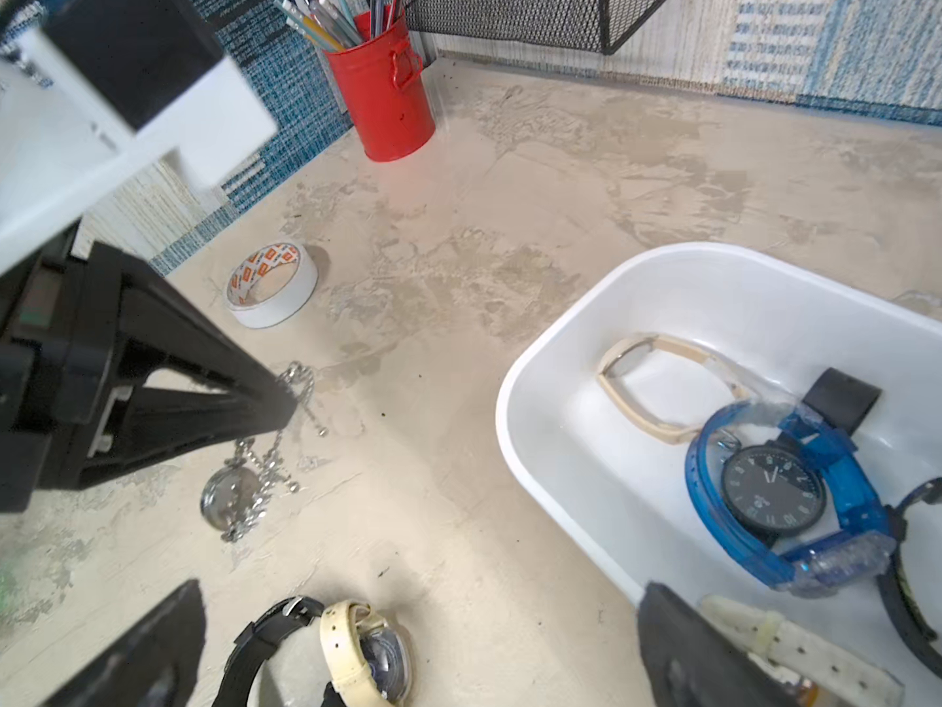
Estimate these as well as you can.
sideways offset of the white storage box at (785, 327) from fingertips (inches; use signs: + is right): 7
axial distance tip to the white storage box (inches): 6
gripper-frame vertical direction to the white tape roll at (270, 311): down
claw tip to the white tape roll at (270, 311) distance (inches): 14
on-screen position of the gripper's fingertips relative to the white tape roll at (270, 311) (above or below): below
